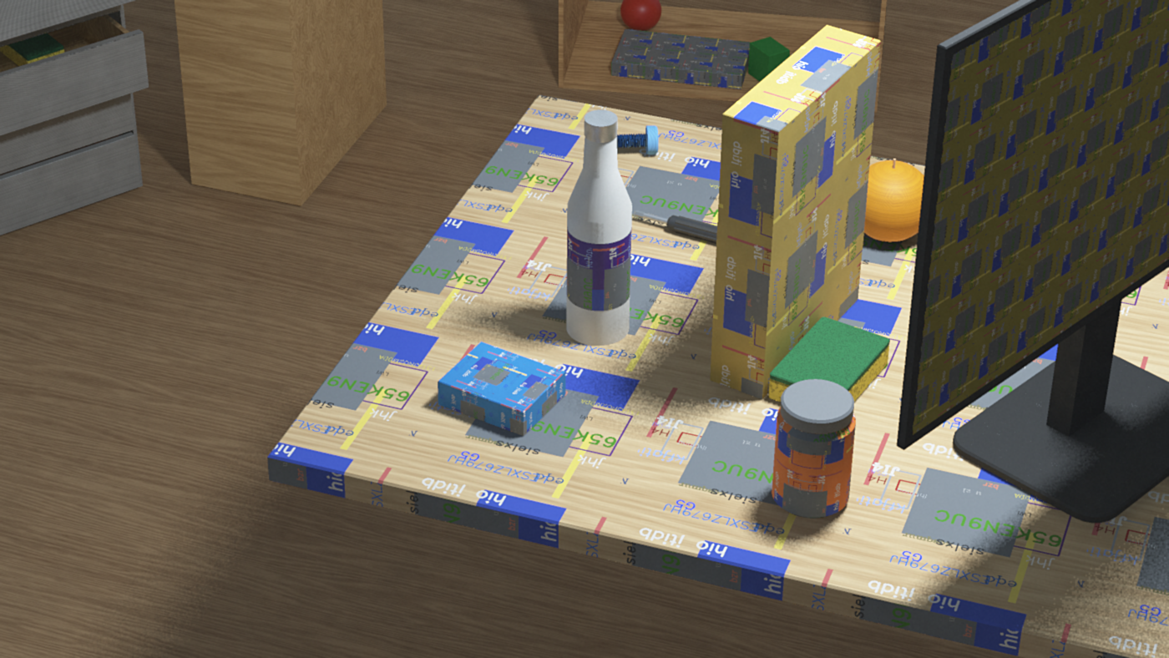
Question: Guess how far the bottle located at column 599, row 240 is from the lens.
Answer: 2.29 m

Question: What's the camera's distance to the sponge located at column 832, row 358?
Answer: 2.29 m

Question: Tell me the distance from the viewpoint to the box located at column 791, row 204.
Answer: 2.20 m

